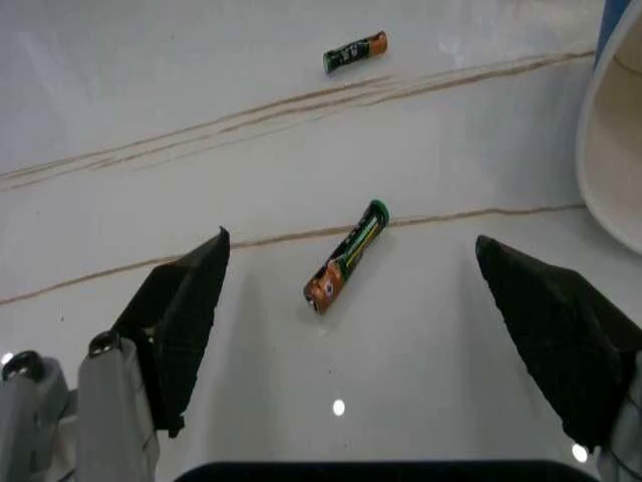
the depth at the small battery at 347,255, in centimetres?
12.4 cm
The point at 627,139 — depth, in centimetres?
15.0 cm
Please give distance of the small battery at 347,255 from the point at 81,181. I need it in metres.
0.165 m
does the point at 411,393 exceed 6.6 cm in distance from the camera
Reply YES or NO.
YES
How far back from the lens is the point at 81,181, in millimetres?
187 mm
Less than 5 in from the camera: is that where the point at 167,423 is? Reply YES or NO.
YES
